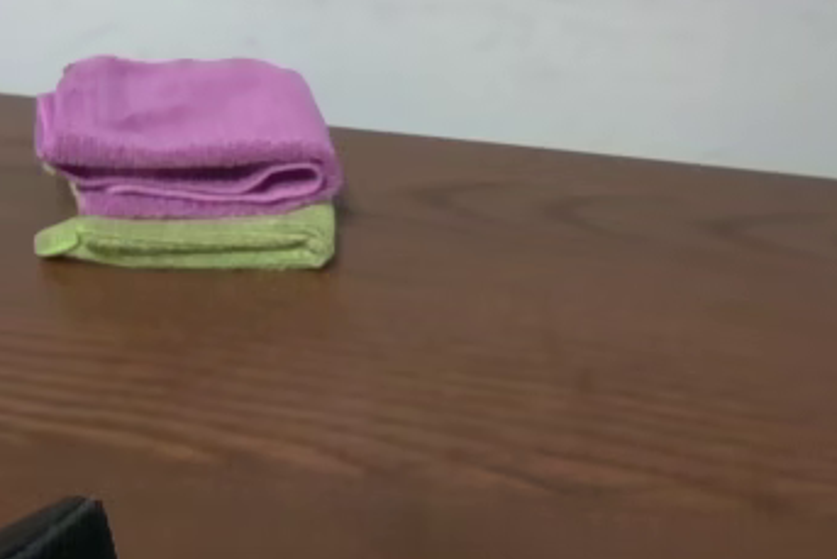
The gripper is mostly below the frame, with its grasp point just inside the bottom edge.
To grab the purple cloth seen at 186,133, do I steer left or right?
left
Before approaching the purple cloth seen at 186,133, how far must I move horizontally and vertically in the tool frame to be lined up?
left 6.2 inches, down 2.1 inches
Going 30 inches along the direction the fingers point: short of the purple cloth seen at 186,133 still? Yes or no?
no
